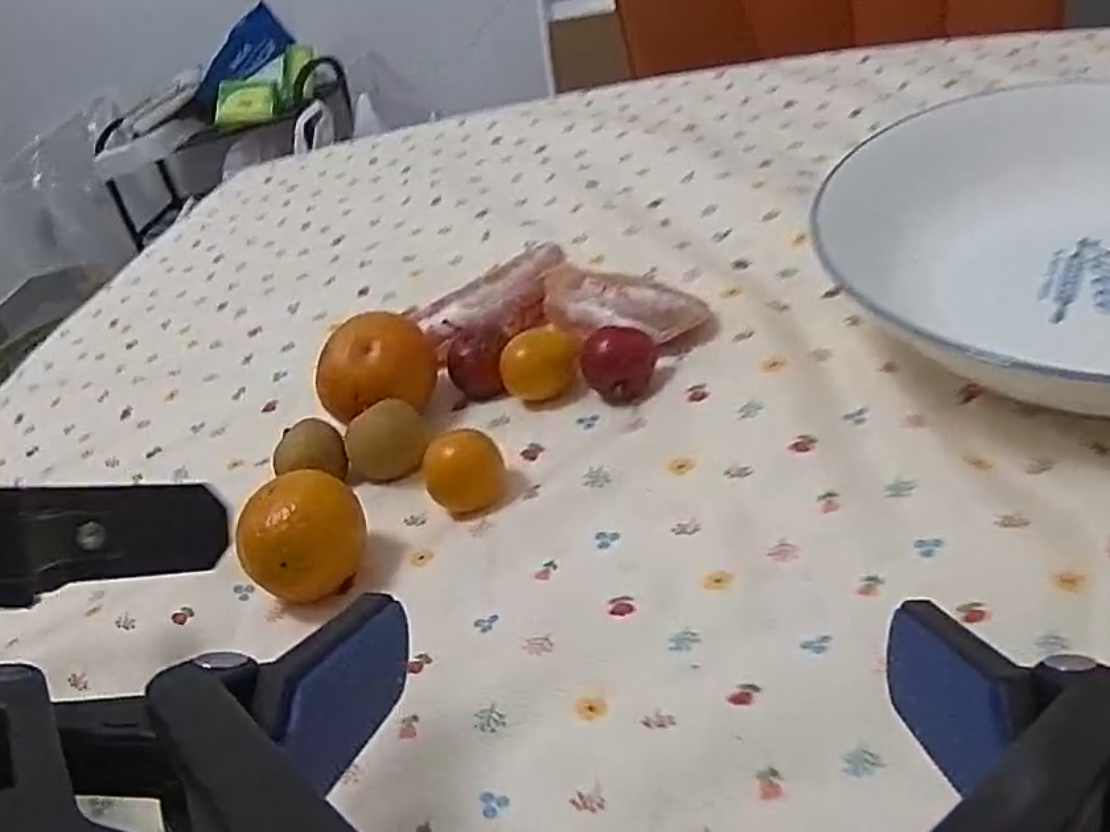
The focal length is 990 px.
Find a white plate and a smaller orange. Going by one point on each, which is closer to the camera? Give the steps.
White plate: at (1082, 246), depth: about 33.1 cm
Smaller orange: at (467, 473), depth: about 29.0 cm
Comparison: 29.0 < 33.1
Closer: smaller orange
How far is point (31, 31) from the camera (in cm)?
212.3
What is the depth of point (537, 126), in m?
0.578
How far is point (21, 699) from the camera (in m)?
0.076
